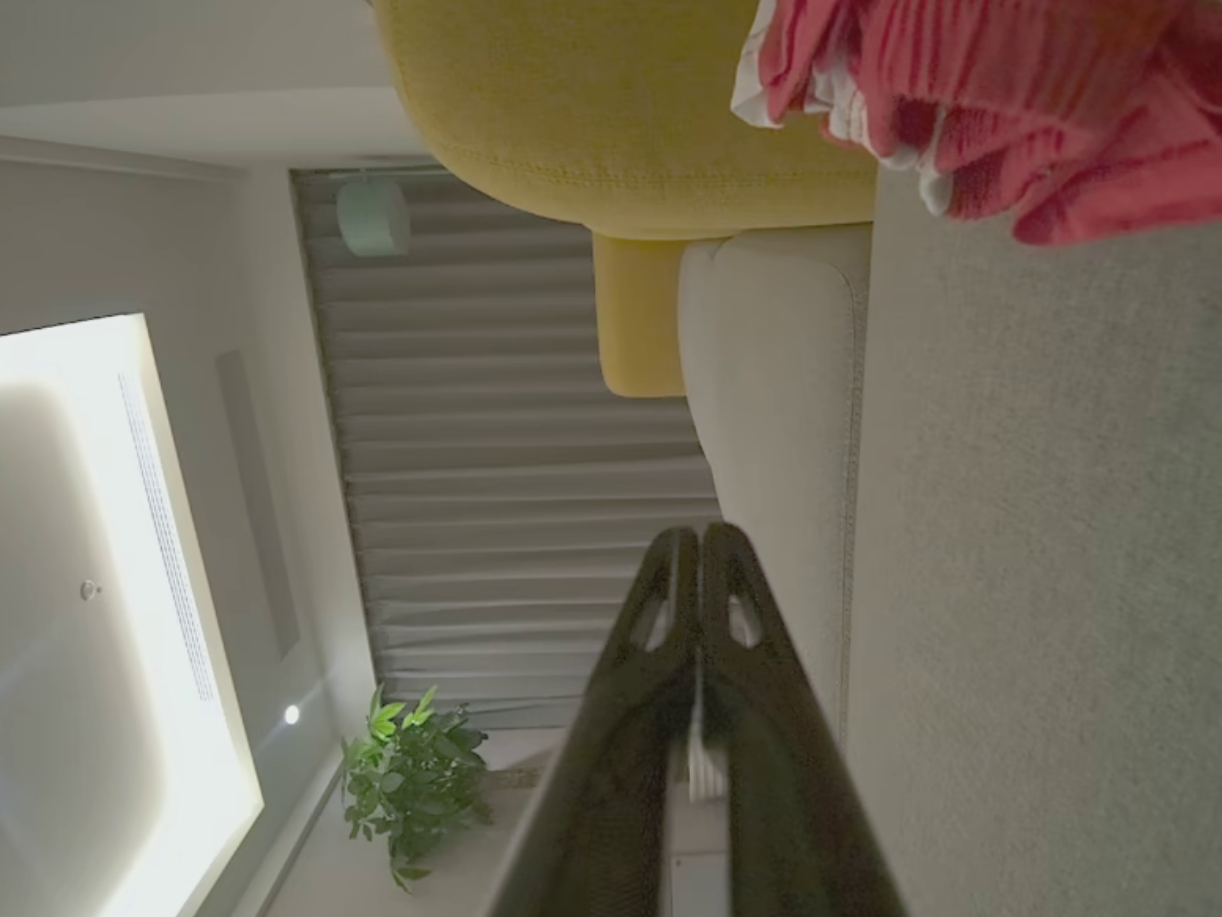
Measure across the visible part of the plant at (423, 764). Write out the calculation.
Actual span ~ 69.0 cm
Edge pixels: (352, 825), (467, 727)
Span in pixels = sqrt((467 - 352)**2 + (825 - 727)**2) = 151 px
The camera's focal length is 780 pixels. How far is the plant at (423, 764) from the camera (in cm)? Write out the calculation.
Depth = focal length * actual span / span in pixels = 780 * 69.0 / 151 = 356.4 cm
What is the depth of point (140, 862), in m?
2.902
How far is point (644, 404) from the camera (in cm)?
400.3
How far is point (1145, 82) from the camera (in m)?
0.132
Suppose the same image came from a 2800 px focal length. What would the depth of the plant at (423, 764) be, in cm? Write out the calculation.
Depth = focal length * actual span / span in pixels = 2800 * 69.0 / 151 = 1279.5 cm
